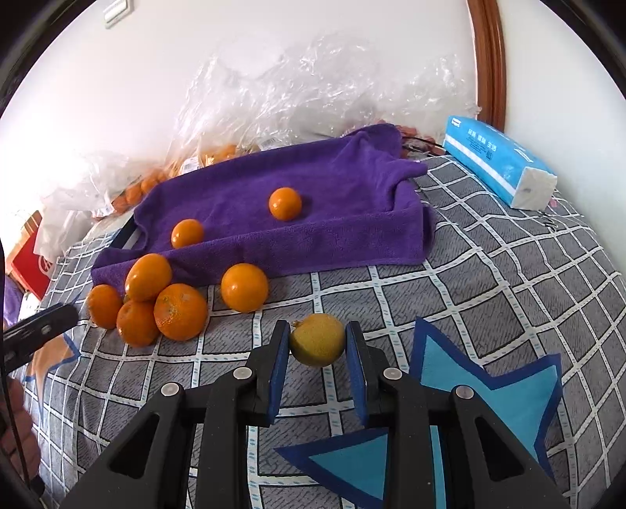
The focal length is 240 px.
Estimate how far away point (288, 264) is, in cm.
17.5
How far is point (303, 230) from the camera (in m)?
0.162
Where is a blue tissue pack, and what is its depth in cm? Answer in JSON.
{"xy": [509, 170], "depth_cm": 17.8}
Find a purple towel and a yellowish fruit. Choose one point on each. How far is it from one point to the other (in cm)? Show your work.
Purple towel: pixel (355, 202), depth: about 23.5 cm
Yellowish fruit: pixel (318, 338), depth: about 10.8 cm
Difference in the image plane: about 10.5 cm
Depth difference = 23.5 - 10.8 = 12.7 cm
Distance = sqrt(difference in the image plane^2 + depth difference^2) = sqrt(10.5^2 + 12.7^2) = 16.5 cm
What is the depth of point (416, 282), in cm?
15.9
